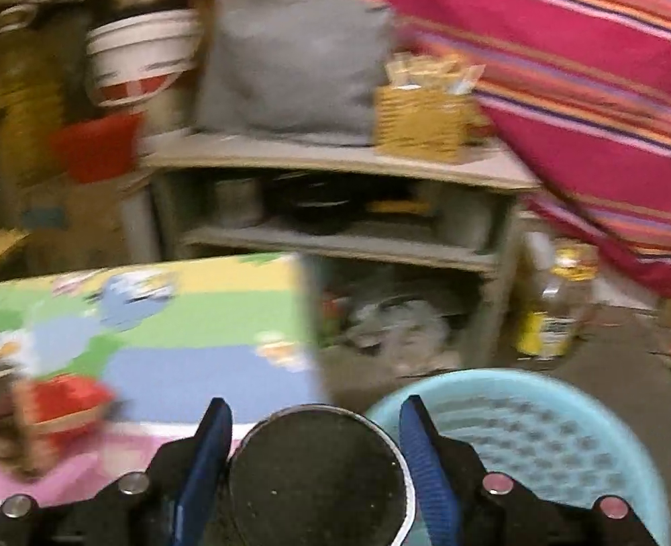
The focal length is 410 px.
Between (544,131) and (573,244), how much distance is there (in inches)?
12.91

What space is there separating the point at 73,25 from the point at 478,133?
1151 mm

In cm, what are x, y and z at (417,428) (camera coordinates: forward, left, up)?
(10.5, -2.3, -4.2)

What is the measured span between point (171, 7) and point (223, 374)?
941 mm

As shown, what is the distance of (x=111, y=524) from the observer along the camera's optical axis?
0.184 ft

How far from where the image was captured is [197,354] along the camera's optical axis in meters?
0.370

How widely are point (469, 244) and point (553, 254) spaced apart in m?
0.436

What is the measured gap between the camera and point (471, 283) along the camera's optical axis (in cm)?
111.3

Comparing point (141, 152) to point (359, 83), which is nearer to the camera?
point (359, 83)

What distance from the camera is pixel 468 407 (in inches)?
13.09

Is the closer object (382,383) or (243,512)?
(243,512)

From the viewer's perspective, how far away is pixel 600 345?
112.5cm

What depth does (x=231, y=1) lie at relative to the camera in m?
0.743

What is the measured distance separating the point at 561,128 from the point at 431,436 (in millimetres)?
1089

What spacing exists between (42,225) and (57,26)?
2.025 feet

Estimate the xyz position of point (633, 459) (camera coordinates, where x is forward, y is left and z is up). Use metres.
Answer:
(0.240, -0.240, -0.142)

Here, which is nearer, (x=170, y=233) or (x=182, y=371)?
(x=182, y=371)

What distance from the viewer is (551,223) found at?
1.110 metres

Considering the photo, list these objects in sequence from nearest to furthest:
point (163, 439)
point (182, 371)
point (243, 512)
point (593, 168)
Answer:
point (243, 512) → point (163, 439) → point (182, 371) → point (593, 168)

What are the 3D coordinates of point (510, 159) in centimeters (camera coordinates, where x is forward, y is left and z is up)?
(80.1, -37.3, 24.3)

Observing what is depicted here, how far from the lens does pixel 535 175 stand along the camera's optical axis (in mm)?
1027

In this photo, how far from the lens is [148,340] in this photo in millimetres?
387

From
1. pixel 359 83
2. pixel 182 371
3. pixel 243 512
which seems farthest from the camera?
pixel 359 83
